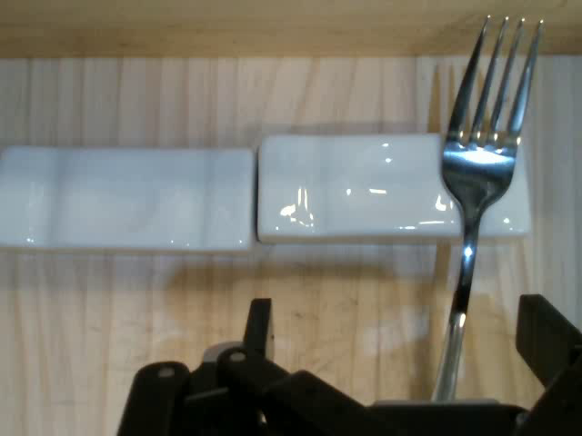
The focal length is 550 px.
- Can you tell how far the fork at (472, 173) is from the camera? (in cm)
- Roughly 21 cm.
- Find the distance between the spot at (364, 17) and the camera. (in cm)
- Looks like 20 cm.
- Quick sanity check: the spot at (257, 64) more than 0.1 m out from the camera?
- Yep
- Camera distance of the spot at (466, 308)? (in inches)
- 8 in or so.
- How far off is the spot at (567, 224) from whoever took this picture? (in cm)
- Estimated at 23 cm.
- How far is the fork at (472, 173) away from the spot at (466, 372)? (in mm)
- The distance is about 82 mm.
